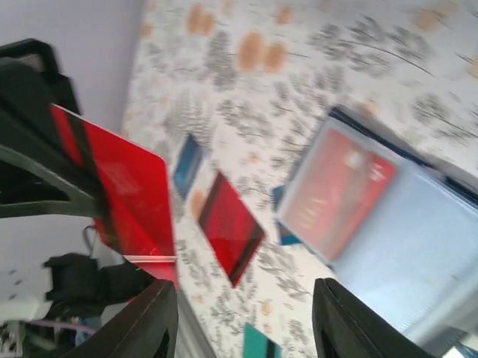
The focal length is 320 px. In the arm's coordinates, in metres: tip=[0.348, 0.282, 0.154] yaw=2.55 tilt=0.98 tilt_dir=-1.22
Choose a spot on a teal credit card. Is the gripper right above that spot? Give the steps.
Teal credit card: pixel (258, 341)
Going straight down, the gripper lands at: (436, 251)
Offset right in the image ≈ -0.174 m
Offset up in the image ≈ -0.109 m
Image right, in the arm's axes = (cos(yaw), sin(yaw)) = (cos(2.55), sin(2.55)) = (-0.830, 0.558)
Image up, in the arm's axes = (-sin(yaw), cos(yaw)) = (-0.558, -0.830)
Move = offset right × image right + offset up × image up = -0.174 × (-0.830, 0.558) + (-0.109) × (-0.558, -0.830) = (0.205, -0.007) m
New position = tip + move = (0.348, 0.282) + (0.205, -0.007) = (0.553, 0.275) m
Length of the move = √(0.205² + (-0.007)²) = 0.205 m
Lined up (within 0.02 m)? 0.205 ≥ 0.02, so no
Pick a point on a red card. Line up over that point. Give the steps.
Red card: pixel (233, 231)
Going straight down, the gripper lands at: (436, 251)
Offset right in the image ≈ -0.212 m
Offset up in the image ≈ -0.002 m
Image right, in the arm's axes = (cos(yaw), sin(yaw)) = (cos(2.55), sin(2.55)) = (-0.830, 0.558)
Image up, in the arm's axes = (-sin(yaw), cos(yaw)) = (-0.558, -0.830)
Move = offset right × image right + offset up × image up = -0.212 × (-0.830, 0.558) + (-0.002) × (-0.558, -0.830) = (0.177, -0.117) m
New position = tip + move = (0.348, 0.282) + (0.177, -0.117) = (0.525, 0.165) m
Length of the move = √(0.177² + (-0.117)²) = 0.212 m
Lined up before moving (within 0.02 m)? 0.212 ≥ 0.02, so no
